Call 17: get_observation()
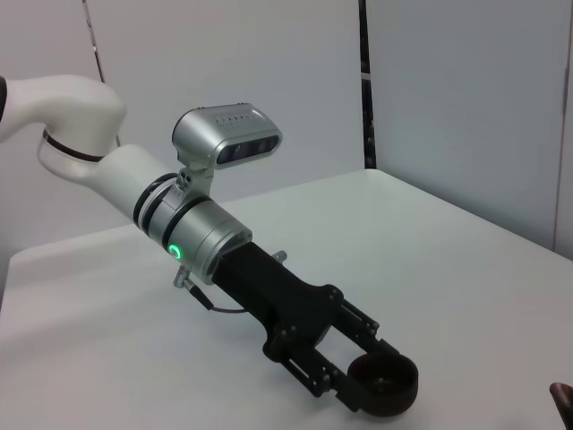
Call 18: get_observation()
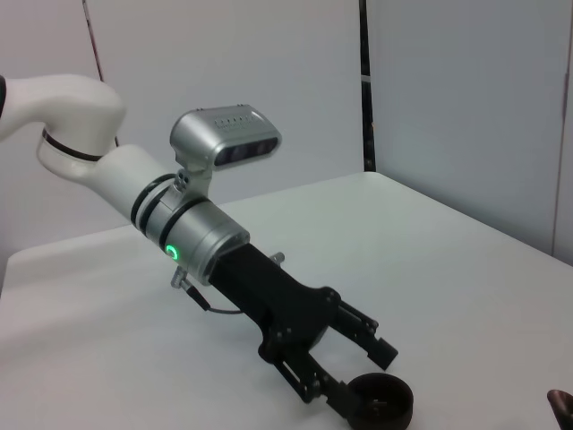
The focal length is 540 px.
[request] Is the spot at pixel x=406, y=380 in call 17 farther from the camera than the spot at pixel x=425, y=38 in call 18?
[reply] No
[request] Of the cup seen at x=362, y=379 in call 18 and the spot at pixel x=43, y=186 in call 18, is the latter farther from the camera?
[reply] Yes
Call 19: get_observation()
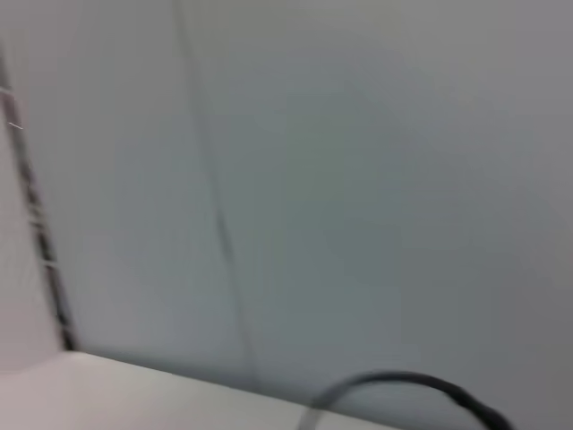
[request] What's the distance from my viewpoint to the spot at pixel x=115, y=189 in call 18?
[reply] 44.5 cm
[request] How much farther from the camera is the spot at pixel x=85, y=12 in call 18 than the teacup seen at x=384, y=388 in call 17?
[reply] 27.8 cm
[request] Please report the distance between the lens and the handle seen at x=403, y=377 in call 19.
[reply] 51.1 cm
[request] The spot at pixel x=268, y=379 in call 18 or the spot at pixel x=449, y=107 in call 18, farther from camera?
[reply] The spot at pixel x=449, y=107 in call 18
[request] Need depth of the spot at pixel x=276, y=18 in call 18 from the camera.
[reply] 80.8 cm
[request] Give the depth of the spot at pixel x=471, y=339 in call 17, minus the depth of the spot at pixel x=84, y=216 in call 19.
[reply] -29.1 cm
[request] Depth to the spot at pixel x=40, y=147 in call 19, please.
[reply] 81.2 cm
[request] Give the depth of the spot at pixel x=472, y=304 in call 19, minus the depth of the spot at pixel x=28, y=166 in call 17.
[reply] -29.4 cm
